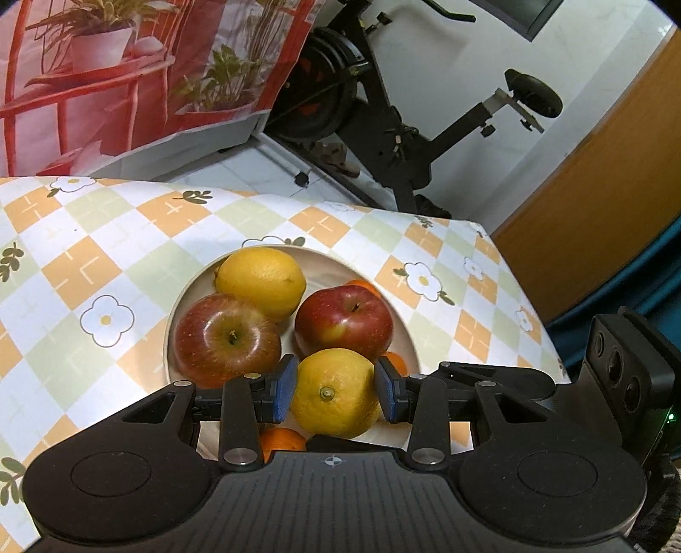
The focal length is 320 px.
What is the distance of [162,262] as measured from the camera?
0.773 feet

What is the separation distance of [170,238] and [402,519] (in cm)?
27.2

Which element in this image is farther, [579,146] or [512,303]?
[579,146]

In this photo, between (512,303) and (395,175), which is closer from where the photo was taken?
(512,303)

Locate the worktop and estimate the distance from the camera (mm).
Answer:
(85,272), 196 mm

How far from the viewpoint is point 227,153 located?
1114mm

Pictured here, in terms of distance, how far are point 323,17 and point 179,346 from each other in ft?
4.094

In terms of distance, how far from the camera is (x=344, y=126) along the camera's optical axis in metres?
1.120

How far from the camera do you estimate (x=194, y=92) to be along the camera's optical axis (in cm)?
69.1

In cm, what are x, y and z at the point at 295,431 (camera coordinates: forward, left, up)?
(18.2, 2.4, -9.0)

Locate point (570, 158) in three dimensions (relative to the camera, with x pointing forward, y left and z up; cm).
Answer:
(56.0, -56.9, 31.0)

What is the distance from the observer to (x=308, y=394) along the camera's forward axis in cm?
14.9

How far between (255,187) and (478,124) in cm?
80.3

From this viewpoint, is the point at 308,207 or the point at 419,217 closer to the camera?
the point at 308,207

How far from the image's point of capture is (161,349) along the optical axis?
0.650ft

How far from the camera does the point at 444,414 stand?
0.254 ft

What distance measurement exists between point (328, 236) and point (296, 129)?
102.8cm

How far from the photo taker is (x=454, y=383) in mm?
198
